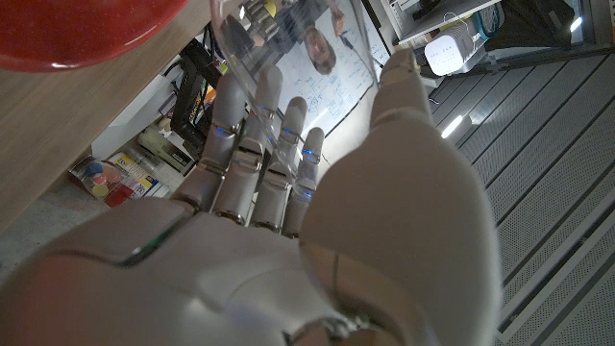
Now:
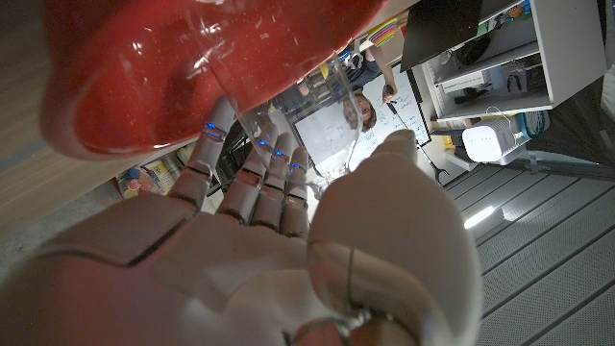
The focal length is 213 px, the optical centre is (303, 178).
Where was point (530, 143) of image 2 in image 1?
[488, 43]
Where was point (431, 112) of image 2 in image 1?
[393, 36]
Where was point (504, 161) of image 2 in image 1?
[466, 68]
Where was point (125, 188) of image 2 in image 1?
[92, 185]
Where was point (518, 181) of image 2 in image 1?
[482, 84]
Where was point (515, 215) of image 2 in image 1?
[482, 117]
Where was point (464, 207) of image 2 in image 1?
[438, 122]
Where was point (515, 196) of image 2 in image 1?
[480, 100]
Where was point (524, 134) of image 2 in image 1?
[481, 34]
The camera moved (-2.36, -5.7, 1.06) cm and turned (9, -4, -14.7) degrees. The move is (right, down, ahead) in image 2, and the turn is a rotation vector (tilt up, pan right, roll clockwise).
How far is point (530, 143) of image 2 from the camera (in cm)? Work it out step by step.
In image 1: (488, 43)
Lens distortion: small, but non-square pixels can throw off triangulation
Estimated depth ≈ 189.5 cm
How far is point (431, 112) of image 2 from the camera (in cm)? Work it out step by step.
In image 1: (393, 36)
Lens distortion: small, but non-square pixels can throw off triangulation
Estimated depth ≈ 221.3 cm
